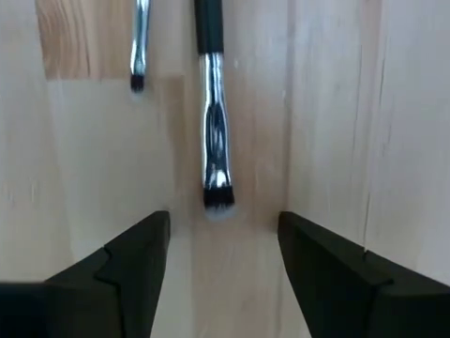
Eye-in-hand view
Q1. Is the fingertip distance to the paintbrush near (211, 112) shorter than 1.1 inches? (Y/N)
A1. N

